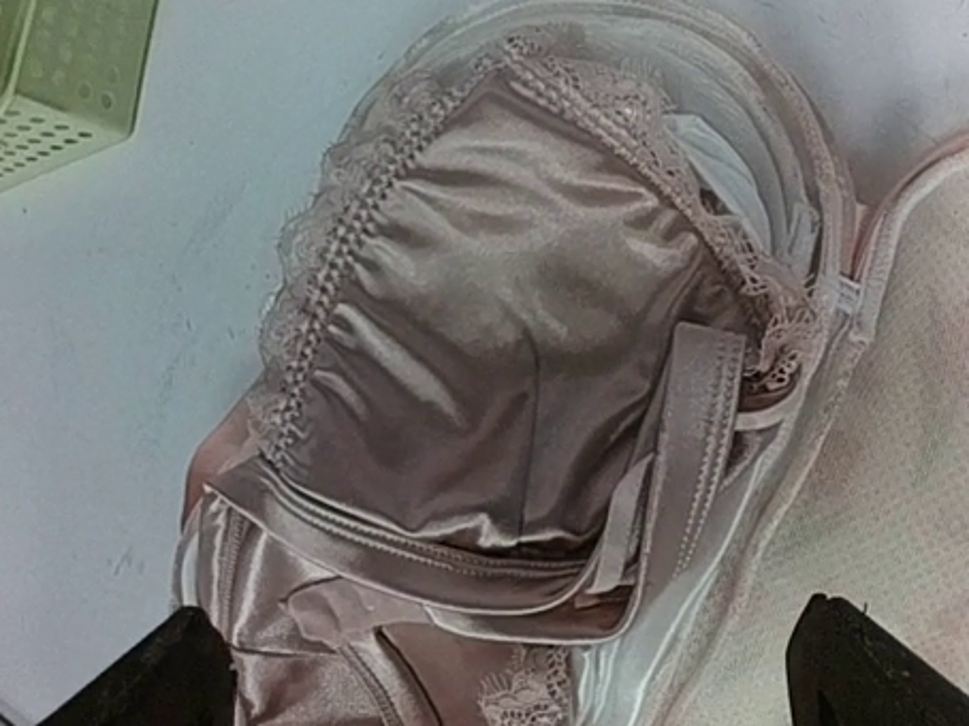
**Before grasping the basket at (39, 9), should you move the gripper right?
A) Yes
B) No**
B)

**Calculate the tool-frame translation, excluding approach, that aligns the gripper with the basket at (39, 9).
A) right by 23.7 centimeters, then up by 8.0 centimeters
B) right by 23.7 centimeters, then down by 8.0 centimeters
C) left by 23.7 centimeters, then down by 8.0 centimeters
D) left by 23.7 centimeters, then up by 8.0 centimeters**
D)

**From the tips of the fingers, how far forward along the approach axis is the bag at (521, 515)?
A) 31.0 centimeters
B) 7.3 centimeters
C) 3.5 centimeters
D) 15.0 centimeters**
B)

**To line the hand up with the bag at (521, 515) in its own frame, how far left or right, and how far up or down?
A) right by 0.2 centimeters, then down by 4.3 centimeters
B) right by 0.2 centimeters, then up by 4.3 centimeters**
A)

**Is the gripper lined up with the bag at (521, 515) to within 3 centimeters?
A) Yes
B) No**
B)

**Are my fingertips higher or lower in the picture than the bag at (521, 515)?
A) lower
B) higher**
A)

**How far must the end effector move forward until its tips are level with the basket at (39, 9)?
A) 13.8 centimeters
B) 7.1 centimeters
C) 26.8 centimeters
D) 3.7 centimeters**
C)

